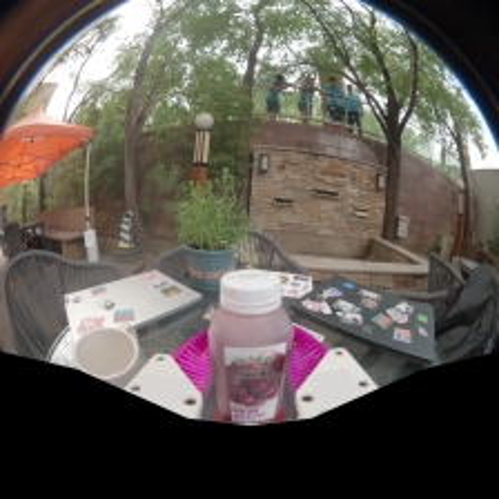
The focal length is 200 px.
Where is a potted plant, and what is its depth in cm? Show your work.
Pixel: (212, 221)
Edge pixels: (181, 241), (248, 221)
Size in pixels = sqrt((248 - 181)^2 + (241 - 221)^2) = 70 px
Real size ≈ 17.9 cm
Distance from the camera = focal length * real size / size in pixels = 200 * 17.9 / 70 = 51.1 cm
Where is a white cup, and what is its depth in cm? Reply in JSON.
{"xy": [112, 355], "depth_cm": 16.7}
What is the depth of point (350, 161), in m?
2.839
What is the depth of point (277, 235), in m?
3.189
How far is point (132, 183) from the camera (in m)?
2.706
